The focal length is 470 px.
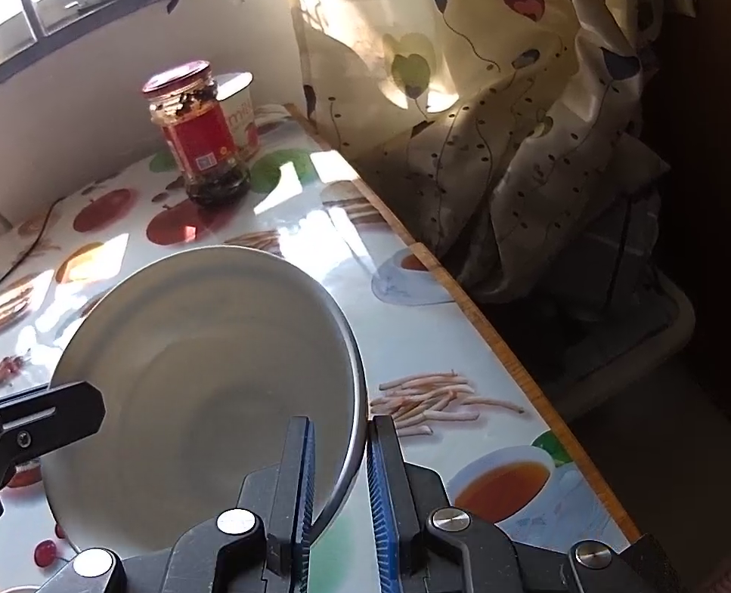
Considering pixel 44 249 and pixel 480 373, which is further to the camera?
pixel 44 249

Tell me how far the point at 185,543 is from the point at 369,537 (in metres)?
0.149

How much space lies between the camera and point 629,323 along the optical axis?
0.623 metres

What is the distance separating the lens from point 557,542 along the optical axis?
0.176 meters

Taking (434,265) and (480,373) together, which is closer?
(480,373)

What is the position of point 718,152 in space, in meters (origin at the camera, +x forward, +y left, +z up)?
(0.587, -0.596, 0.243)

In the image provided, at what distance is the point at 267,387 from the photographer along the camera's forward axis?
15.4cm

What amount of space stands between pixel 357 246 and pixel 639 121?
68.6 cm

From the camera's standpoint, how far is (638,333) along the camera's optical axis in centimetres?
61.6

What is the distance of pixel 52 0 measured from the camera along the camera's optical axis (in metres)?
0.449

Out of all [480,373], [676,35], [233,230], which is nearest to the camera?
[480,373]

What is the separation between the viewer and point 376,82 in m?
0.489

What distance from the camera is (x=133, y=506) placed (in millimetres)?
131

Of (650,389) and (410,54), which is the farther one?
(650,389)

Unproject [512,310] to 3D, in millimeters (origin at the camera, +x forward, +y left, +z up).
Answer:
(615, -202, -19)

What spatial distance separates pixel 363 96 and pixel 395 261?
0.284m

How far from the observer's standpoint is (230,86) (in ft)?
1.490

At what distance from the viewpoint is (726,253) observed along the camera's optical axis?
637 mm

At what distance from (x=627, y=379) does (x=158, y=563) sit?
681mm

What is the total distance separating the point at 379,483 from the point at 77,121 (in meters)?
0.663

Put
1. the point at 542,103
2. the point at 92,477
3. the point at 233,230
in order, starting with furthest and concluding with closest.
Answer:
the point at 542,103, the point at 233,230, the point at 92,477

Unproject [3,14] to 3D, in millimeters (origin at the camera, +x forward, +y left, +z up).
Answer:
(439, 531, 435)

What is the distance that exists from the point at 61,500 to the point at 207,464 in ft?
0.178
